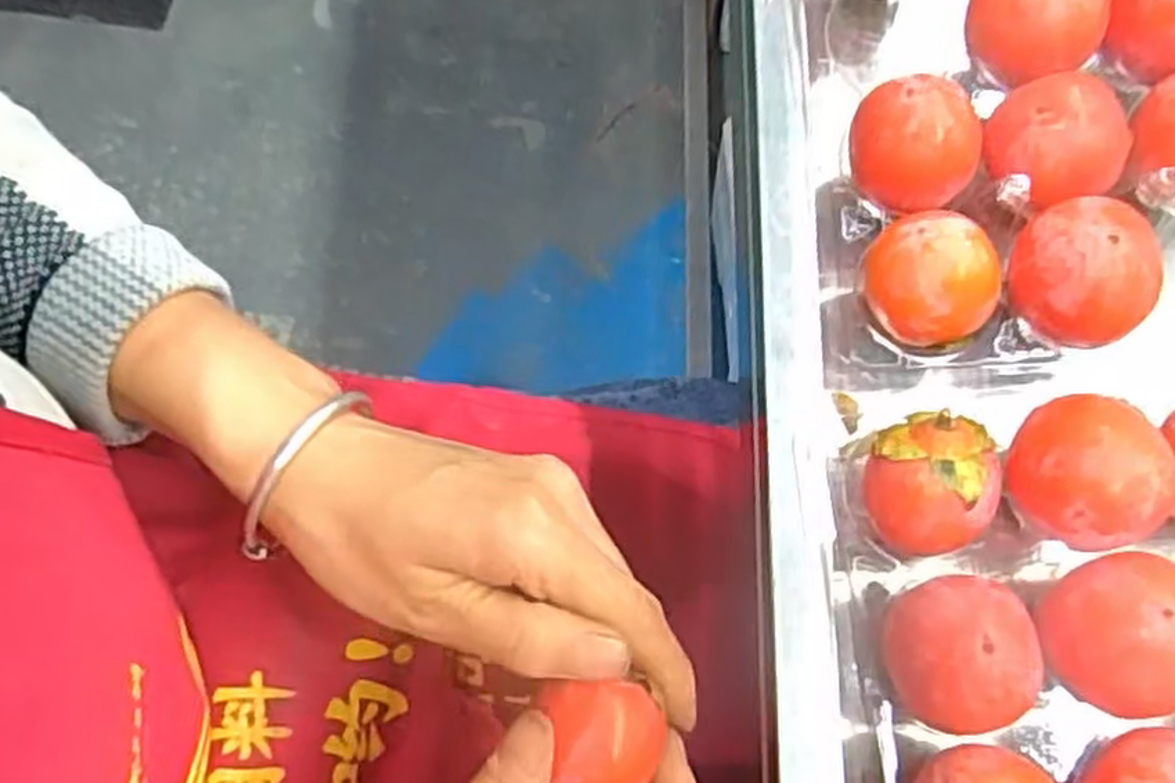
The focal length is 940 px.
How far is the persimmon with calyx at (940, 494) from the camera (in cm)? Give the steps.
Edge pixels: (930, 411), (930, 557)
Actual size ~ 4.2 cm
Apparent size = 557 - 411 = 146 px
Distance = focal length * actual size / apparent size = 940 * 4.2 / 146 = 27.0 cm
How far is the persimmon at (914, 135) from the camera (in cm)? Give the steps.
Edge pixels: (914, 75), (914, 214)
Actual size ~ 4.4 cm
Apparent size = 214 - 75 = 139 px
Distance = focal length * actual size / apparent size = 940 * 4.4 / 139 = 29.8 cm
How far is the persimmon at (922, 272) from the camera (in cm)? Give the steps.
Edge pixels: (860, 281), (1002, 281)
Actual size ~ 4.4 cm
Apparent size = 1002 - 860 = 142 px
Distance = focal length * actual size / apparent size = 940 * 4.4 / 142 = 29.1 cm
